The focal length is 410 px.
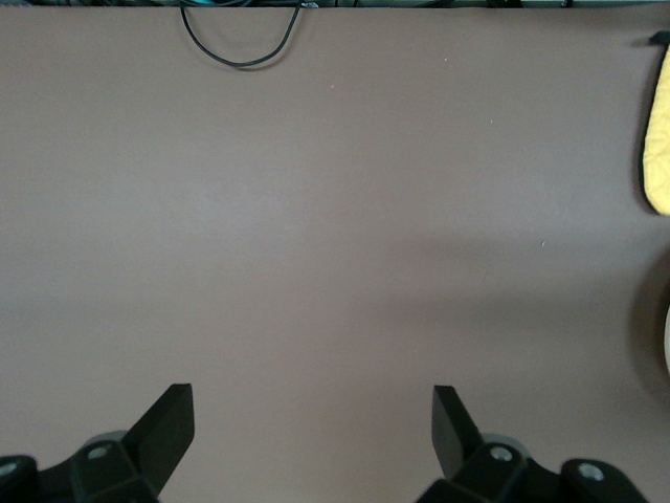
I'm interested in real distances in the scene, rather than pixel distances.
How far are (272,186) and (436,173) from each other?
8.76 inches

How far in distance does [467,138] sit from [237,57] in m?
0.33

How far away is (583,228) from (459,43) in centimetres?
30.3

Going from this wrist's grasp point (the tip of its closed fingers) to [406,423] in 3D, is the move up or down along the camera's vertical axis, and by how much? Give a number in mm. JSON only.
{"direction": "down", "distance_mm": 176}

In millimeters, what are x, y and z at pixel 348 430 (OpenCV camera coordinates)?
(14, 248, 578)

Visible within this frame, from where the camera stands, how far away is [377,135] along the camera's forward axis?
547mm

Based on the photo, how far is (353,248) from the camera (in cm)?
55.7

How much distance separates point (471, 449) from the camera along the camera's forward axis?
4.43 inches

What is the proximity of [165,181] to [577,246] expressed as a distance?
575 millimetres

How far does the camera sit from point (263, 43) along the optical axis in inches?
21.41

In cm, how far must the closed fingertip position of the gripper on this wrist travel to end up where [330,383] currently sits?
42.5

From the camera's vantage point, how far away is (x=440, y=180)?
55.0cm

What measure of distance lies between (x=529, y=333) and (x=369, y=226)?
10.60 inches

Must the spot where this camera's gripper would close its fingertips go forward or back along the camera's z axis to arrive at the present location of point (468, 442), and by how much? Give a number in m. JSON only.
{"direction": "back", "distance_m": 0.050}

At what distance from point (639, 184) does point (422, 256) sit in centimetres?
31.0

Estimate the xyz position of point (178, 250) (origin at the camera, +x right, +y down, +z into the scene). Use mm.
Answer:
(-223, -7, 565)

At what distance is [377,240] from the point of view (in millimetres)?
556

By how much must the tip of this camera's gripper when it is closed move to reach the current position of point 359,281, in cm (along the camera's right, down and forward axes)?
(4.0, -2.7, 39.6)

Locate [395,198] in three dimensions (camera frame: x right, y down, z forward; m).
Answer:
(0.077, -0.078, 0.552)

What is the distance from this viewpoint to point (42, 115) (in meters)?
0.56

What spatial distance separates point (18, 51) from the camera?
1.808 feet

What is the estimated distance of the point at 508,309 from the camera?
0.56m
